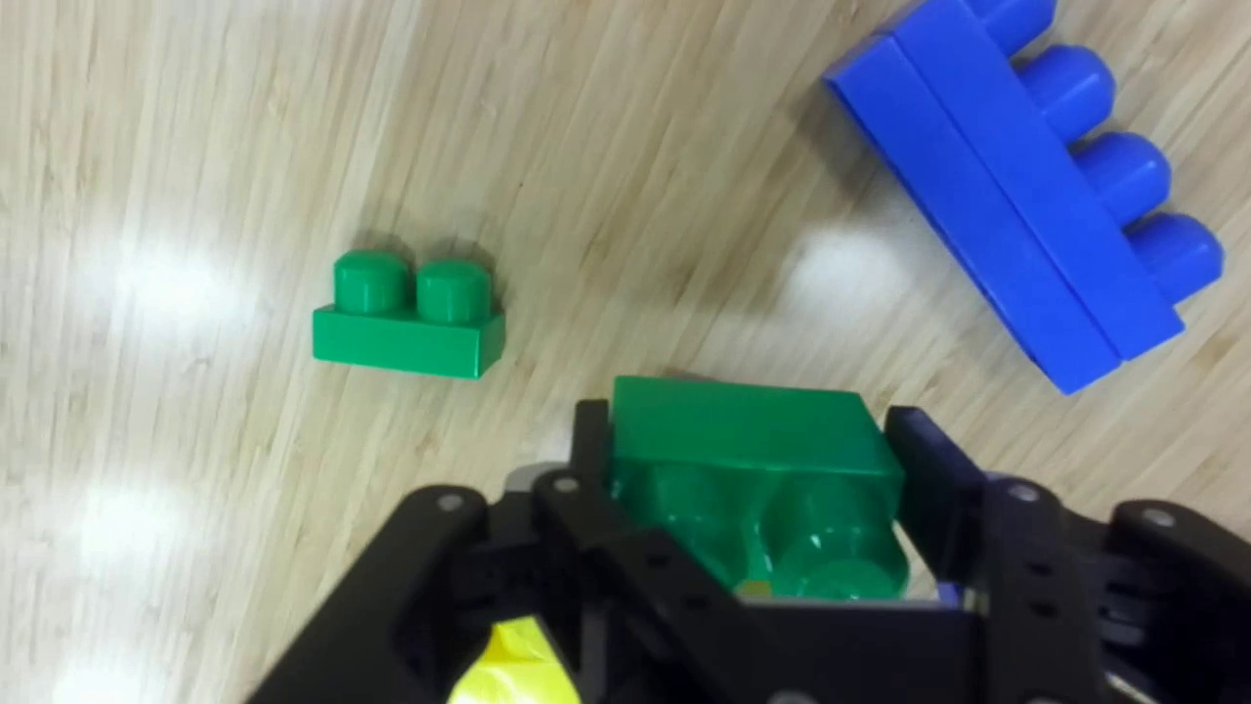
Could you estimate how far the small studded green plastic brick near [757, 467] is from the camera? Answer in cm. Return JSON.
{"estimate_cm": 14.9}
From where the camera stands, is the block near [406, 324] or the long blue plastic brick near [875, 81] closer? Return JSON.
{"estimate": "long blue plastic brick"}
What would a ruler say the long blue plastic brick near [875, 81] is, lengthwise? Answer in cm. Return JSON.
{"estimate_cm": 12.7}
